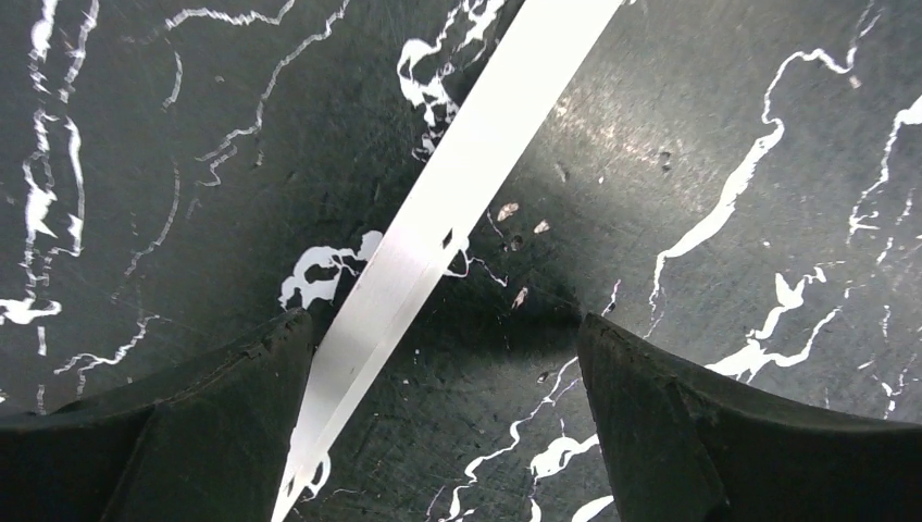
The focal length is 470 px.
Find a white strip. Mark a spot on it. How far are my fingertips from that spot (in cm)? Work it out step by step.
Where the fingertips would meet: pixel (445, 321), depth ≈ 14.9 cm
White strip: pixel (551, 35), depth ≈ 12.9 cm
Ahead = object depth − fingertip depth = 12.9 − 14.9 = -2.0 cm
Right of the fingertips ≈ 3.0 cm
Down from the fingertips ≈ -8.1 cm
Straight-line distance = √(ahead² + right² + down²) = √((-2.0)² + 3.0² + (-8.1)²) = 8.9 cm
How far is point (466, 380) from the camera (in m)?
0.162
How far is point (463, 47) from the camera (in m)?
0.131
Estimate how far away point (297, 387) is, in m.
0.133
